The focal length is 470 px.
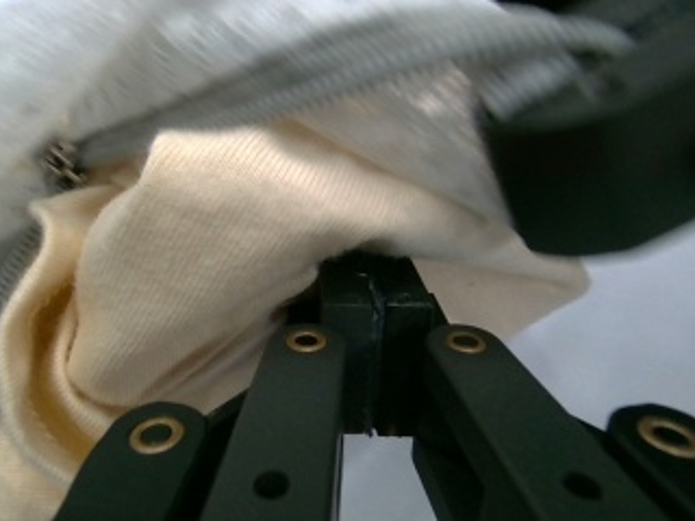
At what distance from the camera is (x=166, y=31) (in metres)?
0.071

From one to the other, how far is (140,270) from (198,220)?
0.014 m

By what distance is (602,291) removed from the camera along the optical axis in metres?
0.220

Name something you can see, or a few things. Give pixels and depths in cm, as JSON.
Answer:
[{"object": "cream garment", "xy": [207, 270], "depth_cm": 7.9}]

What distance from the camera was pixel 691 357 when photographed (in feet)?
0.695

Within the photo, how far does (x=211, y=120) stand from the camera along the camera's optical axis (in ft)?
0.253

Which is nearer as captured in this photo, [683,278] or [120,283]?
[120,283]

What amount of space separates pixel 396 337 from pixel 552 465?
34 mm

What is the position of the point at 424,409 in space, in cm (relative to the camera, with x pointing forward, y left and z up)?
(8.0, -1.3, -2.5)

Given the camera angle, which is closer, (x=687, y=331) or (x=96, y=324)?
(x=96, y=324)

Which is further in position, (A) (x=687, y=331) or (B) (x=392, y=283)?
(A) (x=687, y=331)

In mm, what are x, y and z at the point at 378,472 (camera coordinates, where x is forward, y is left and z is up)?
(159, -10, -71)

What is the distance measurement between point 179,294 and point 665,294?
22.7 cm

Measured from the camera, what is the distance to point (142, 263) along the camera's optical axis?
0.078 meters

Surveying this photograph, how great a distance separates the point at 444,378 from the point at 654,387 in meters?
0.177

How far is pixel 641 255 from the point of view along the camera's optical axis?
9.32 inches

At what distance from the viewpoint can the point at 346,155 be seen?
0.085m

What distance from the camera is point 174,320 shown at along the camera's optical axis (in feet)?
0.269
